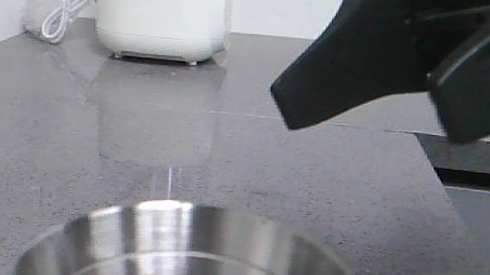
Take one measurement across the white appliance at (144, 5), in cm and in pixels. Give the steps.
Physical size ~ 20.3 cm
Opposite edges: (98, 5), (229, 5)
Size in the image = 229 - 98 = 131 px
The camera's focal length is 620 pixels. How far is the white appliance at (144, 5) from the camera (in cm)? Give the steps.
Distance from the camera = focal length * physical size / size in the image = 620 * 20.3 / 131 = 96.1 cm
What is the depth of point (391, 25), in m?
0.26
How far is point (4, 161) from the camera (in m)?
0.56
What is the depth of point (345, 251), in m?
0.45
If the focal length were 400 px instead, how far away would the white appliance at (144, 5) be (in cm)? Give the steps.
Distance from the camera = focal length * physical size / size in the image = 400 * 20.3 / 131 = 62.0 cm
